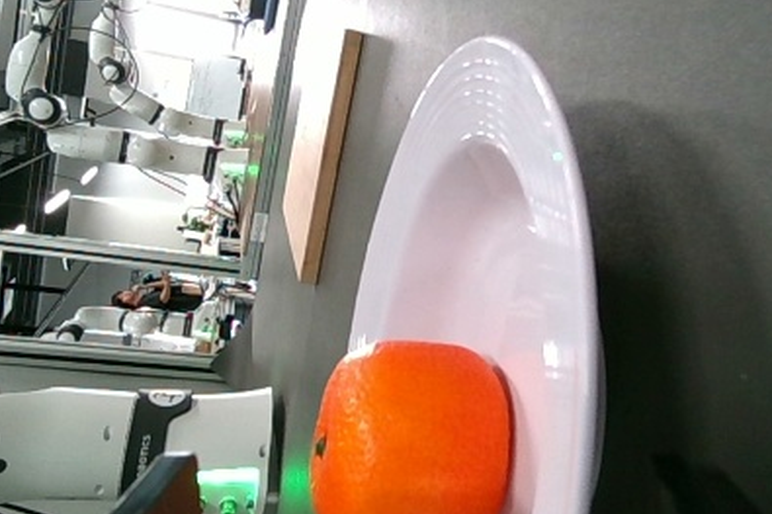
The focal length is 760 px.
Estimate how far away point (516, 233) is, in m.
0.249
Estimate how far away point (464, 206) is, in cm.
27.3
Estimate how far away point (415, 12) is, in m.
0.484
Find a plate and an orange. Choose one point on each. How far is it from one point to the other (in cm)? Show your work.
Plate: at (493, 129), depth ≈ 22.1 cm
Orange: at (413, 446), depth ≈ 21.9 cm
Gap across the image ≈ 9.5 cm
Depth gap = 22.1 - 21.9 = 0.2 cm
Distance = √(gap across the image² + depth gap²) = √(9.5² + 0.2²) = 9.5 cm
